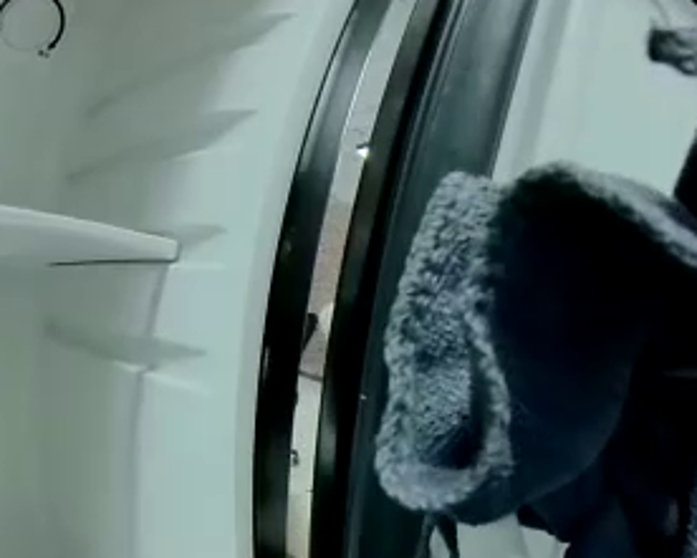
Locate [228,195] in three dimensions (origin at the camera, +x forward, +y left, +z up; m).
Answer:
(0.138, 0.039, 0.028)

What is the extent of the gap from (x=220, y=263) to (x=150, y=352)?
1.84 inches

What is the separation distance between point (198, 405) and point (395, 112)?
0.110 m

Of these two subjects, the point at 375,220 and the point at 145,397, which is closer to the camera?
the point at 375,220

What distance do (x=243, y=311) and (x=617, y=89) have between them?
0.161 m

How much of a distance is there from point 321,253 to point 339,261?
0.022 m

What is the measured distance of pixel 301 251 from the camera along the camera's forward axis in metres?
0.140

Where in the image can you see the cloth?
[607,337]

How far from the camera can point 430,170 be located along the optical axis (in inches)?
4.26

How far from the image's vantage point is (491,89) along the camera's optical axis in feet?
0.362

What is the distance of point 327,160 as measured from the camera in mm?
143

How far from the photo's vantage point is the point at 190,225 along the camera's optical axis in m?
0.145

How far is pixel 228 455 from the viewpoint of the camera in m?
0.124

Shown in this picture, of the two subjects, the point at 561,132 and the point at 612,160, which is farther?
the point at 612,160

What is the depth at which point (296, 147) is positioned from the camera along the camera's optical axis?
5.40 inches

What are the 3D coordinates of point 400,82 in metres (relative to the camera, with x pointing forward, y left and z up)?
(0.118, -0.012, 0.059)

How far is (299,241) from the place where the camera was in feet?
0.456

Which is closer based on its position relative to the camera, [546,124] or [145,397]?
[546,124]
